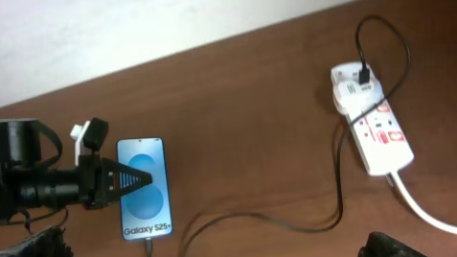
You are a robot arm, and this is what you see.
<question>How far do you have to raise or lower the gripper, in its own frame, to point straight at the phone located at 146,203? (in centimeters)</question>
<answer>You'd move 22.7 cm down.</answer>
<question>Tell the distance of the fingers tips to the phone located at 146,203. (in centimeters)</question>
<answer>It measures 40.2 cm.</answer>
